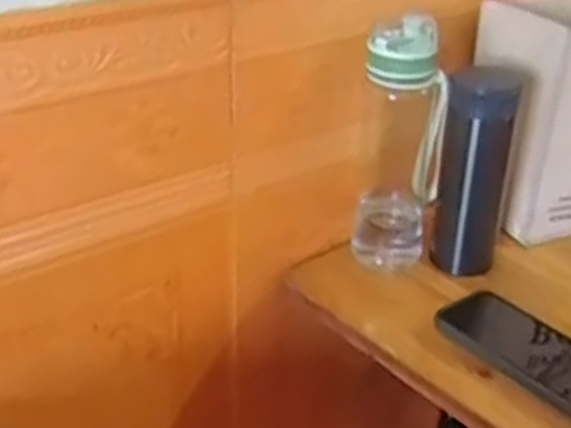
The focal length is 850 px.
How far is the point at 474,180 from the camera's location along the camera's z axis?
77.8 cm

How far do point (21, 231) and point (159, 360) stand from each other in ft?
0.619

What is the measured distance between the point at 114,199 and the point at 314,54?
0.699 feet

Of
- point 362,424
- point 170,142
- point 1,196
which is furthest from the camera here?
point 362,424

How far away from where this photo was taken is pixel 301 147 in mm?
791

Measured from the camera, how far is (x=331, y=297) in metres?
0.775

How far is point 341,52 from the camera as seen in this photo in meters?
0.754

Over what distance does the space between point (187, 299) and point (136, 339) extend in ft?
0.187

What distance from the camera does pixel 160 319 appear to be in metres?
0.741

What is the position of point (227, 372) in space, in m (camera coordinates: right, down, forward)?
(-0.056, 0.155, 0.832)

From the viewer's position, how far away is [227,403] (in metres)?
0.850

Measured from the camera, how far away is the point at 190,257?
2.448ft

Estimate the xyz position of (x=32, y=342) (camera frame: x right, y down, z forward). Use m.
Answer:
(-0.193, 0.098, 0.661)

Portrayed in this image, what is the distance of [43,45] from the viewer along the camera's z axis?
0.579 metres

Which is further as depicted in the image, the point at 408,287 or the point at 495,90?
the point at 408,287

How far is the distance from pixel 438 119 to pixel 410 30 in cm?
8.3

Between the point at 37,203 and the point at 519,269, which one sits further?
the point at 519,269

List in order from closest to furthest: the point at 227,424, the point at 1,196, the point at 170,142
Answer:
the point at 1,196, the point at 170,142, the point at 227,424

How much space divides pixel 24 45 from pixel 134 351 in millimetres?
283

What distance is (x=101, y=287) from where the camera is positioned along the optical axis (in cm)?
68.8

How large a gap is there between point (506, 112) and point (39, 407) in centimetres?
46.4

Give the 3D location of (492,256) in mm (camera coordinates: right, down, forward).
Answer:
(208, 43, 837)
